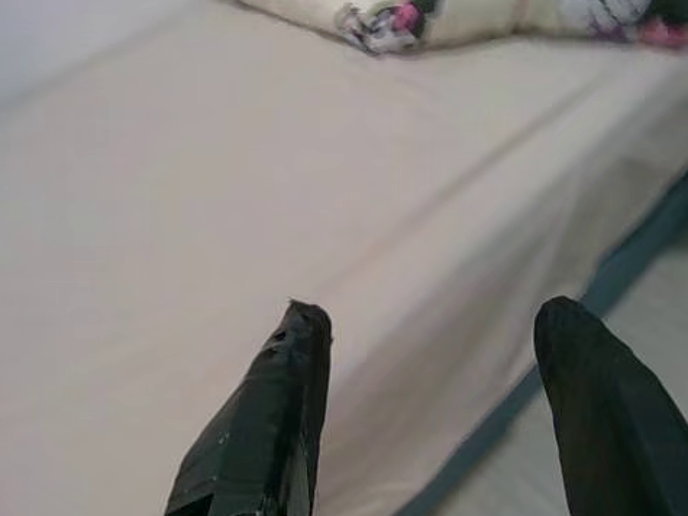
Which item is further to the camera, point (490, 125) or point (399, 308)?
point (490, 125)

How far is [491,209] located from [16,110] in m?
0.798

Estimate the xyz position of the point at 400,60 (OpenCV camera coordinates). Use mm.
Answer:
(82, -285, 855)

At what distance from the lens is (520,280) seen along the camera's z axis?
647mm

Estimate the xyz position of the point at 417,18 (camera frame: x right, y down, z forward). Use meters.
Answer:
(0.102, -0.331, 0.819)

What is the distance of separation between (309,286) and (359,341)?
0.286 ft

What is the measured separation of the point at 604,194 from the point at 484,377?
0.262m

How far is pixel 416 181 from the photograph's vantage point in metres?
0.673

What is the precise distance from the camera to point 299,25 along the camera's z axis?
986 millimetres

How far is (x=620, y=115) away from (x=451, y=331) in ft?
1.123

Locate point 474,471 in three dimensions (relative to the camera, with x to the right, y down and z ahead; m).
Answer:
(0.193, 0.316, 0.864)

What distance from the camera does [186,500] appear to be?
2.59 inches

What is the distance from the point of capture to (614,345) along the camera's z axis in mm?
88

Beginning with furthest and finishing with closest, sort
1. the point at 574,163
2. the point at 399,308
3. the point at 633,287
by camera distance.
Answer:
the point at 633,287 > the point at 574,163 > the point at 399,308

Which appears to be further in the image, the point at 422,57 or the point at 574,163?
the point at 422,57

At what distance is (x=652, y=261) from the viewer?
1009mm

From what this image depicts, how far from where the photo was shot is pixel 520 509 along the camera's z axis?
31.96 inches

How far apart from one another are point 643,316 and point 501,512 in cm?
41.1

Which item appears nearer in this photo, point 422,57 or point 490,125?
point 490,125

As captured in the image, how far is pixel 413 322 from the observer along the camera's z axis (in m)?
0.560

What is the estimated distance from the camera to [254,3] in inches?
41.55

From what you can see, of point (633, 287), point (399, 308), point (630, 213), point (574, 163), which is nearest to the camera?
point (399, 308)

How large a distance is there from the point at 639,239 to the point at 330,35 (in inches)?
22.23
